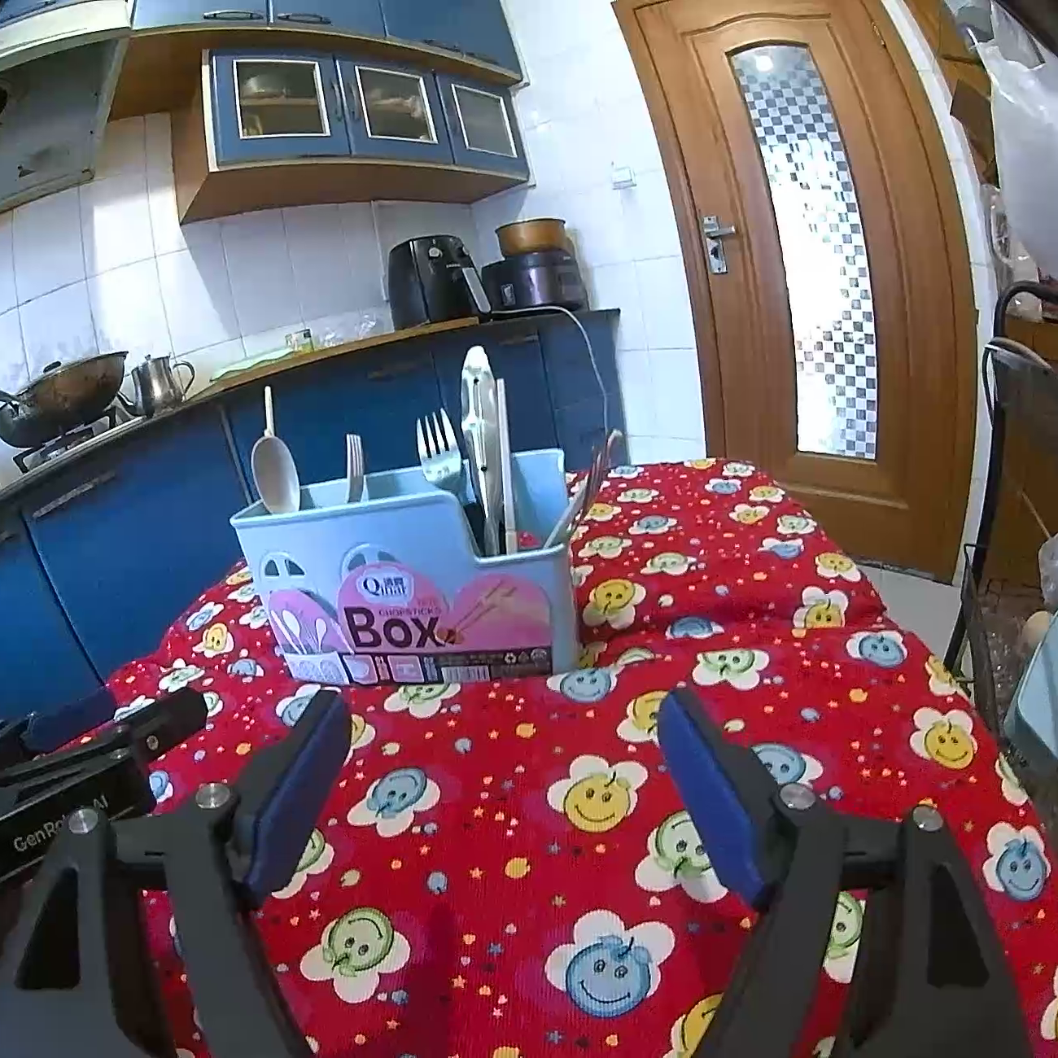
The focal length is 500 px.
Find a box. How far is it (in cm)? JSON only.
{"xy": [380, 589], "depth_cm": 25.2}
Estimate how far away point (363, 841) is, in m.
0.18
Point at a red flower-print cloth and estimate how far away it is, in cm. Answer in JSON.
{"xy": [502, 846], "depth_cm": 16.8}
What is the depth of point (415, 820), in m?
0.19
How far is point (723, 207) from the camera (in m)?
1.05
